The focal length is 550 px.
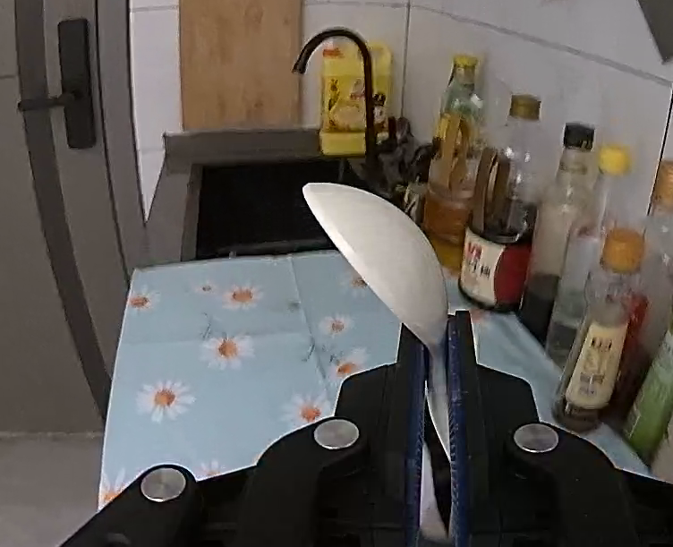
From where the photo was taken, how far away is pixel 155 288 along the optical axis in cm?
70.8

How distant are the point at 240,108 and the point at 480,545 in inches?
44.95

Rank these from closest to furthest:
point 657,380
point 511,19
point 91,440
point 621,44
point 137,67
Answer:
point 657,380 < point 621,44 < point 511,19 < point 137,67 < point 91,440

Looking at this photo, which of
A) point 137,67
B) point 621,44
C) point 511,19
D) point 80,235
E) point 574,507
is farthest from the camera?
point 80,235

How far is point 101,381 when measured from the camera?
1474 millimetres

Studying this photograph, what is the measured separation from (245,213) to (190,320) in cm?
44.5

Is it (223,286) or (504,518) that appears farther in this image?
(223,286)

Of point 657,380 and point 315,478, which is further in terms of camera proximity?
point 657,380

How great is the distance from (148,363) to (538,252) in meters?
0.445

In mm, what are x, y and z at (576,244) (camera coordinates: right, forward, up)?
(238, 514, 25)

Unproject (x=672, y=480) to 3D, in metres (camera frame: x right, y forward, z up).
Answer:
(0.274, 0.388, -0.190)

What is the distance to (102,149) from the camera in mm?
1146

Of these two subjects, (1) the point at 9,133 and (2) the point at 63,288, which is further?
(2) the point at 63,288

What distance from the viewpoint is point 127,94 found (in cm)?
109.0

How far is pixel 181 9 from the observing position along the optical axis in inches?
39.14

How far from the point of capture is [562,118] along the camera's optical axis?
0.604 m

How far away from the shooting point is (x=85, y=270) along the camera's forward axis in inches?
50.73

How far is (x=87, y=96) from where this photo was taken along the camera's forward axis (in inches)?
42.08

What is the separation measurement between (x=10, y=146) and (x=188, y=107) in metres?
0.454

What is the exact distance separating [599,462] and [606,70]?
0.553m

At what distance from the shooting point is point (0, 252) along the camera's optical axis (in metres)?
1.217

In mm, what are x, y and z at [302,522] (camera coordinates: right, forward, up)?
(-6, 72, -35)

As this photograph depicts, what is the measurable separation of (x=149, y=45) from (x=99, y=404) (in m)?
1.023
